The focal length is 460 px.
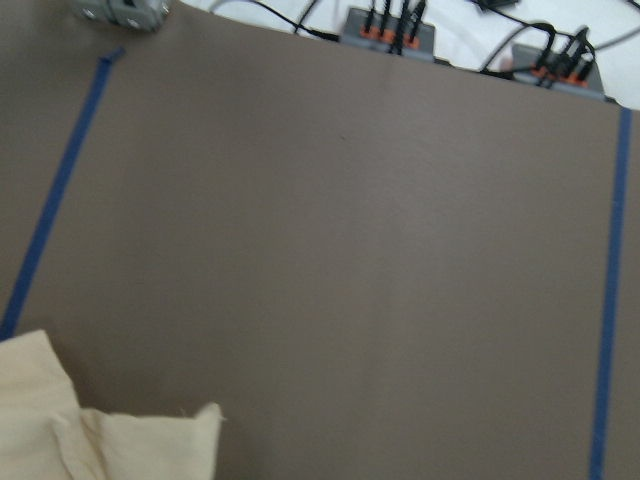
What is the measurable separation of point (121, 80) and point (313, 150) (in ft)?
0.50

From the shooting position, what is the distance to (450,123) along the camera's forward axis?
35.6 cm

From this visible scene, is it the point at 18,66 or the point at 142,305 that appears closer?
the point at 142,305

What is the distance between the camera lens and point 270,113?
1.132 ft

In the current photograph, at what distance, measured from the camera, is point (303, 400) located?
297mm

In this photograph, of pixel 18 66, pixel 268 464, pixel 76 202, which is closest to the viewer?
pixel 268 464

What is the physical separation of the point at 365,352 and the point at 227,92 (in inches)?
8.42

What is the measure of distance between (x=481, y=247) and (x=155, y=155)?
0.795 feet

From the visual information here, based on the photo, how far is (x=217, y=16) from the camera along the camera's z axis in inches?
14.20

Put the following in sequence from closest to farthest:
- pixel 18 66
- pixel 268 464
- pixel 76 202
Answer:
pixel 268 464, pixel 76 202, pixel 18 66

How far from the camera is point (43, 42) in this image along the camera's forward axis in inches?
13.54

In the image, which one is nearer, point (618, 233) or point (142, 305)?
point (142, 305)

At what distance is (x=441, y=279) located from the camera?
1.064ft

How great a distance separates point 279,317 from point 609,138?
0.960 ft

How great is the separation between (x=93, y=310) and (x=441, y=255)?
0.780 feet

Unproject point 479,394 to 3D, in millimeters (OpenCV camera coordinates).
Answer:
(105, 104, 307)

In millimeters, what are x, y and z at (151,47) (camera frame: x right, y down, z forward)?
(-128, -144, 349)

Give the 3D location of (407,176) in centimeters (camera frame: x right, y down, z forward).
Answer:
(6.4, -4.6, 34.2)

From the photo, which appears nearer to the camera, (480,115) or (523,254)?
(523,254)

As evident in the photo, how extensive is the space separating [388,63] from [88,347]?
298 millimetres

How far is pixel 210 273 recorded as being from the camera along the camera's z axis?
0.31 m

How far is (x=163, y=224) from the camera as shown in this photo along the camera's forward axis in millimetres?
318

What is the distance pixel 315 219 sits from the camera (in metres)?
0.33
